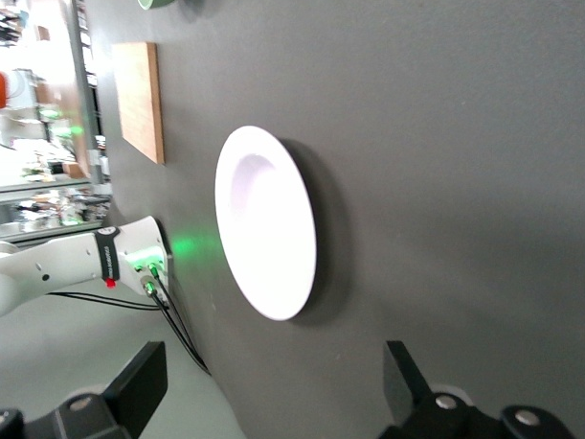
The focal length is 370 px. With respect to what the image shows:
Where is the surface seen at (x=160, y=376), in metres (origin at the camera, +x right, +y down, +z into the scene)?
(-0.053, 0.062, 0.146)

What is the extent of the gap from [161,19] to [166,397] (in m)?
0.720

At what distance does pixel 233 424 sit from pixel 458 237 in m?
0.624

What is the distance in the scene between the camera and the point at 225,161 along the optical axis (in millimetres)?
463

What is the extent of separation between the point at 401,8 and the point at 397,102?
63 mm

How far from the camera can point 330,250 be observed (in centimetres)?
37.1

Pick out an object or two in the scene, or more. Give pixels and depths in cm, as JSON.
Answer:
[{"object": "plate", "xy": [264, 221], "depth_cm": 45.3}]

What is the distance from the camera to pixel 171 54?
2.099 ft

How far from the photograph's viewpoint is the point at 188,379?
30.92 inches

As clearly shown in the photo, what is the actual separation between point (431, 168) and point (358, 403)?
0.254 meters

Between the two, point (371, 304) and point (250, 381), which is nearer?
point (371, 304)

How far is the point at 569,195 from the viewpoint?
19.7 centimetres

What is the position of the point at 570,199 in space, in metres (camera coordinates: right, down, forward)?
(0.149, -0.010, 0.197)

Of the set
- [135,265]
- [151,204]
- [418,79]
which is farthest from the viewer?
[151,204]

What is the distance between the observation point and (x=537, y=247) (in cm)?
21.4

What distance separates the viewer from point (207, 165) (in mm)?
597

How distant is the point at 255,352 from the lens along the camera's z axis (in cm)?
57.1

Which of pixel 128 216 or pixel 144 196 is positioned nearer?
pixel 144 196
